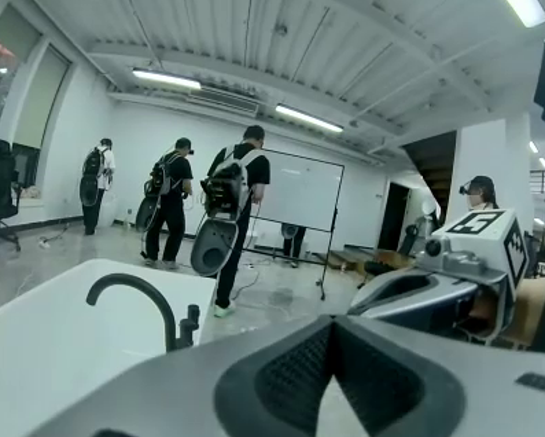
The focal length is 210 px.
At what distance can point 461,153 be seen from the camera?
1943 mm

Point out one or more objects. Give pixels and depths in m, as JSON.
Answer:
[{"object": "faucet", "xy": [162, 304], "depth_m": 0.407}]

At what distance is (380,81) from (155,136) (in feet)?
13.382

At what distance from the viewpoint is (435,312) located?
0.394 feet

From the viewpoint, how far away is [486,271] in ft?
0.356

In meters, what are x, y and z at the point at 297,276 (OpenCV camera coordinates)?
(0.351, 0.889, 3.096)

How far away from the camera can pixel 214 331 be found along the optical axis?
1545 millimetres

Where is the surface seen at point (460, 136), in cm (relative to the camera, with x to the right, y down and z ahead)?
(249.7, -116.4, 195.8)

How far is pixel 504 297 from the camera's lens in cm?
9.5

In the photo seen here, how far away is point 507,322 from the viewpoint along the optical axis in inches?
3.67

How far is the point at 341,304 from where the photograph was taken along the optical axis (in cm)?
227.6

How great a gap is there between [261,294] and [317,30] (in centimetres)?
288.8

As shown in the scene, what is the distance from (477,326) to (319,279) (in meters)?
3.126

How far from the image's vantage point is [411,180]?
3865 mm

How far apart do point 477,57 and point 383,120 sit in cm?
191.5

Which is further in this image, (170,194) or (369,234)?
(369,234)

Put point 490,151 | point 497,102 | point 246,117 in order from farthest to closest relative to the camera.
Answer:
point 246,117
point 490,151
point 497,102

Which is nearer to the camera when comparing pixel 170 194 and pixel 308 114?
pixel 170 194
